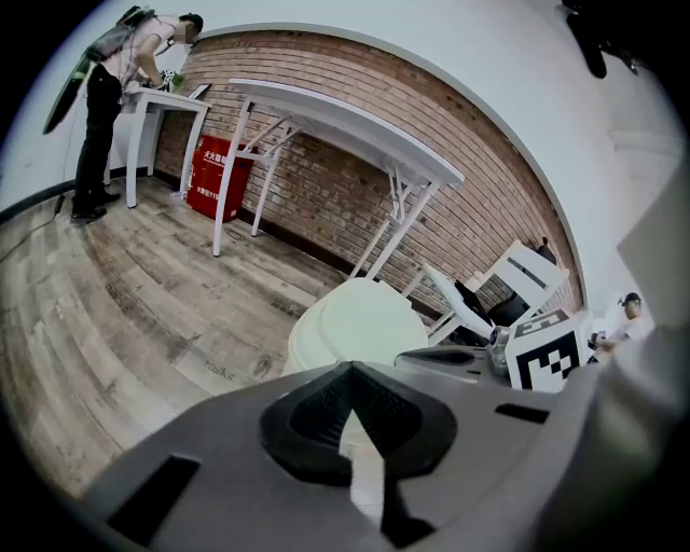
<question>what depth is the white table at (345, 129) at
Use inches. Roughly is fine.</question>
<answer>16 in</answer>
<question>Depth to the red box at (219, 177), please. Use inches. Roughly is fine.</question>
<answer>30 in</answer>
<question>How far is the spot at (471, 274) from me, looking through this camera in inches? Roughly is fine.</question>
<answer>43 in</answer>
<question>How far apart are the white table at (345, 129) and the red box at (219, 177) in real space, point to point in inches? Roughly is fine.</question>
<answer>34 in</answer>
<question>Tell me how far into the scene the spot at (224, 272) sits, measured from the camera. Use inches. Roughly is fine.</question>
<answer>26 in</answer>
